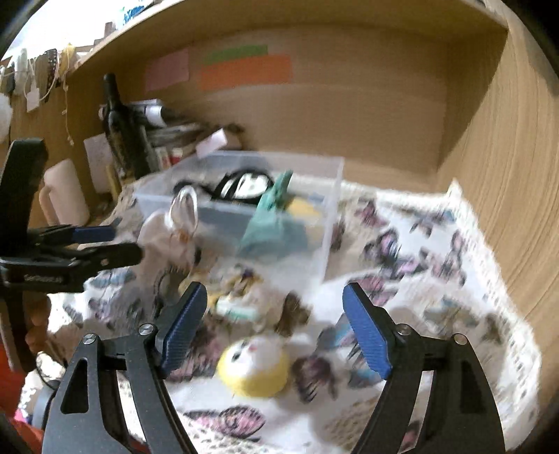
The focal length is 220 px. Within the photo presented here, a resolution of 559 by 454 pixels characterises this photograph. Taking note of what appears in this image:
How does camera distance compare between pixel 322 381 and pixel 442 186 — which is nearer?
pixel 322 381

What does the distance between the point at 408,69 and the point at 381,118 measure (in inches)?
4.90

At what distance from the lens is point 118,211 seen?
0.334 metres

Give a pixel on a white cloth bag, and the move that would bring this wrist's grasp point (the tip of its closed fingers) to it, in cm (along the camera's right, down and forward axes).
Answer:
(164, 238), offset (-10.4, -3.1, 5.6)

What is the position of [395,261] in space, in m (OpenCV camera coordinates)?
(0.140, 0.035, 0.221)

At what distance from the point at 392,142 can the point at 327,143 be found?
13.5cm

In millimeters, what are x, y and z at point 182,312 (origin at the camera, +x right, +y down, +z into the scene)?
(-39, 34, 81)

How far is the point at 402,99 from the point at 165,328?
461 millimetres

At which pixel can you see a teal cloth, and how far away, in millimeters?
(276, 220), 185 millimeters

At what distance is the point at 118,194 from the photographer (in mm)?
395

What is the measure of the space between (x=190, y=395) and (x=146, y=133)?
0.432 m

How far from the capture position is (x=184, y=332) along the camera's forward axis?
0.076 metres

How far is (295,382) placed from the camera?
0.416 feet

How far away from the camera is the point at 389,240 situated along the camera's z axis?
0.804 feet

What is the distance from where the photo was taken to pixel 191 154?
397mm

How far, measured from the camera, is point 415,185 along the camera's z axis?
0.381 metres

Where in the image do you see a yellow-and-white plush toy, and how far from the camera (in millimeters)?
(259, 367), 109 millimeters

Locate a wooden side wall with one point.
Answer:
[507,175]

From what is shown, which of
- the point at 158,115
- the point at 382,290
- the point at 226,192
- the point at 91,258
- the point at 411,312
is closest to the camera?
the point at 91,258

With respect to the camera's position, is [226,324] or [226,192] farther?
[226,192]

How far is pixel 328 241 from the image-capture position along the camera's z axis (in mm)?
180

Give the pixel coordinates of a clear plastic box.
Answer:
(332, 210)

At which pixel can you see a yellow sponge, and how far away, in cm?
(304, 208), 23.3 cm
